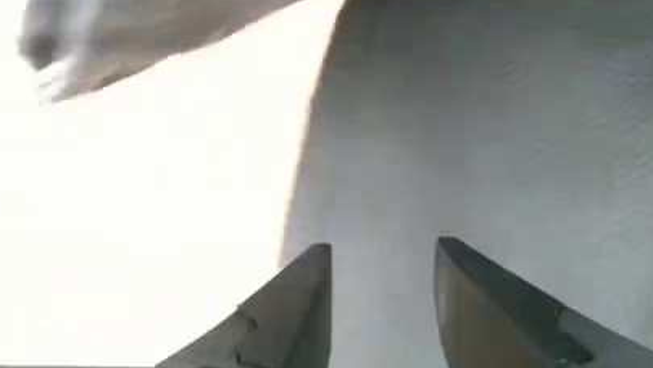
Q: How far does pixel (229,347) lie from the point of view of this shot?
a: 136 millimetres
b: 63 millimetres
A: b
Q: Can you see whether the grey weave @ (594,138) or pixel (252,194) is farther from the camera?
a: pixel (252,194)
b: the grey weave @ (594,138)
A: a
Q: Checking: how far is pixel (299,367) from my camera right now?
a: 131 millimetres
b: 66 millimetres
c: 186 millimetres
d: 93 millimetres
A: b
Q: Looking at this photo, what's the depth of pixel (7,191)?
a: 108 millimetres
b: 228 millimetres
A: b
